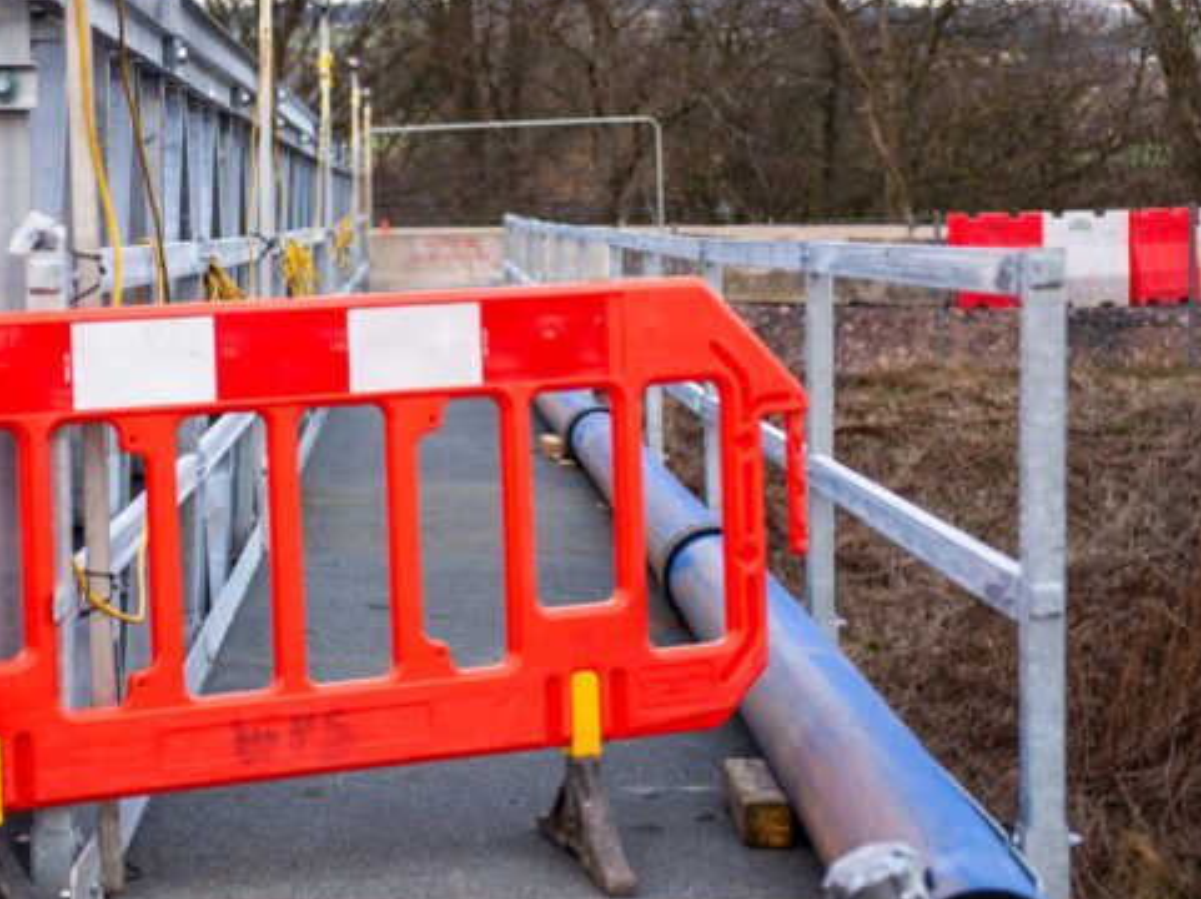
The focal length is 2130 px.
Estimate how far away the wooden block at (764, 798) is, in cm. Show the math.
Opposite edges: (742, 757), (774, 849)
Actual span ≈ 19.3 cm
Span in pixels = √((774 - 742)² + (849 - 757)²) = 97 px
Depth = focal length · actual span / span in pixels = 2130 · 19.3 / 97 = 423.8 cm
